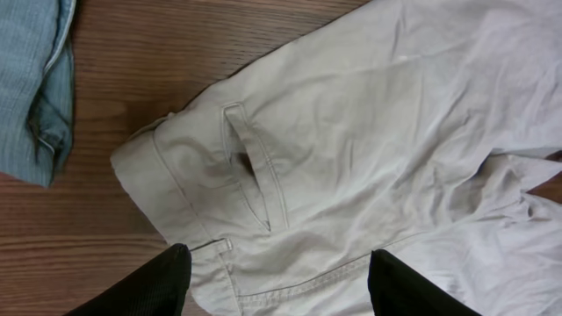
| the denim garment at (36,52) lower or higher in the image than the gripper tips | higher |
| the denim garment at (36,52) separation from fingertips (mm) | 220 |
